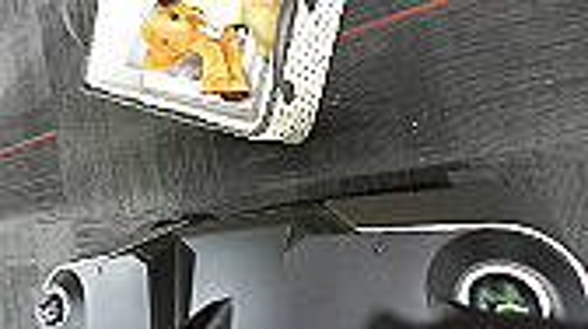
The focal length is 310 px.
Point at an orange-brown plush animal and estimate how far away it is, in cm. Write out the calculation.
Location: (180, 33)
Endpoints: (145, 26), (238, 67)
Size in the image = sqrt((238 - 145)^2 + (67 - 26)^2) = 102 px
Real size ≈ 13.7 cm
Distance from the camera = focal length * real size / size in the image = 310 * 13.7 / 102 = 41.6 cm
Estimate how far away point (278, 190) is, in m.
0.598
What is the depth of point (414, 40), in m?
0.492
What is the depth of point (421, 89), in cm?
48.9
